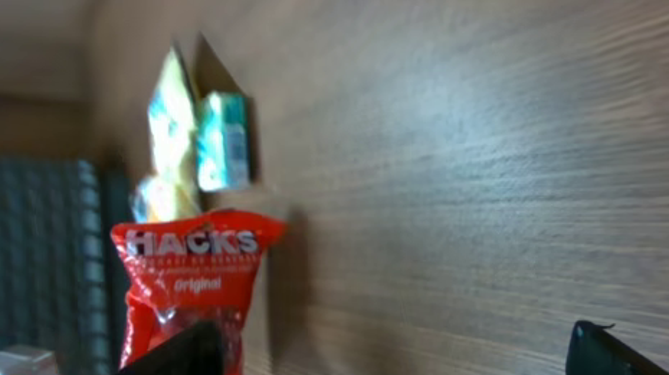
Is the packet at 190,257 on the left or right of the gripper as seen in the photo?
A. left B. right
A
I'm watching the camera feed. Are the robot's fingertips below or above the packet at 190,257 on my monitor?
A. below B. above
A
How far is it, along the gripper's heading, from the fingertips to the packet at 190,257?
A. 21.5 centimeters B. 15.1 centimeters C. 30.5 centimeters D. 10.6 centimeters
B
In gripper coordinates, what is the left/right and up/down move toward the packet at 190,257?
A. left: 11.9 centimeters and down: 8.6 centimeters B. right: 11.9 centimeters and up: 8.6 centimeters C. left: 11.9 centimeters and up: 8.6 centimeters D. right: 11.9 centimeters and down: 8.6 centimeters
A
